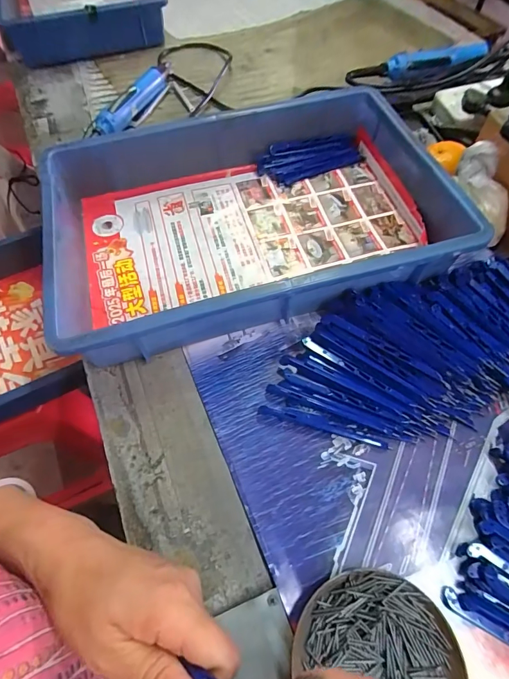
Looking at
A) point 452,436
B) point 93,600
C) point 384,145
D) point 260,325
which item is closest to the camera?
point 93,600

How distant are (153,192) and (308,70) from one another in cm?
41.6

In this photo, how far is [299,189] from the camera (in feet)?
1.682

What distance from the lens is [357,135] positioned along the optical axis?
1.791ft

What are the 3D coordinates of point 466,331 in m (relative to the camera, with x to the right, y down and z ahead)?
(0.212, -0.008, 0.377)

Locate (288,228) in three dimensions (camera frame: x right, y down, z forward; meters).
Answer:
(0.044, -0.141, 0.480)

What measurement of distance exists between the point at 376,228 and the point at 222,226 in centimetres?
19.6

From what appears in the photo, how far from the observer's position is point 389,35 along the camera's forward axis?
707 millimetres

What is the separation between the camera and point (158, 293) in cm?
43.4

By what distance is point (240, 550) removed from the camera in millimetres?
311

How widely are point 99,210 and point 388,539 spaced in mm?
501

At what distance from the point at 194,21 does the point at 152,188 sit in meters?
0.532

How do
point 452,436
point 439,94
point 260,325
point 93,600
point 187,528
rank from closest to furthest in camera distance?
point 93,600
point 187,528
point 452,436
point 260,325
point 439,94

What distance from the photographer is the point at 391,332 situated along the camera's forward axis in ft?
1.214

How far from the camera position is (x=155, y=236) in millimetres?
481

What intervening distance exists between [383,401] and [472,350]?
0.338ft

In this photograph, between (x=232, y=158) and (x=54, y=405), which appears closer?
(x=232, y=158)

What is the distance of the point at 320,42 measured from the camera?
74.1cm

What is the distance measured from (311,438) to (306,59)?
28.50 inches

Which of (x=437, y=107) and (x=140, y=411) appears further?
(x=437, y=107)

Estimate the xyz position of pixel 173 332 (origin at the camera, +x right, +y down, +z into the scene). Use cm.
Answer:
(-7.4, -0.7, 34.7)

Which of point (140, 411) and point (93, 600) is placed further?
point (140, 411)

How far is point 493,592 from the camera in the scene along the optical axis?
0.933 ft
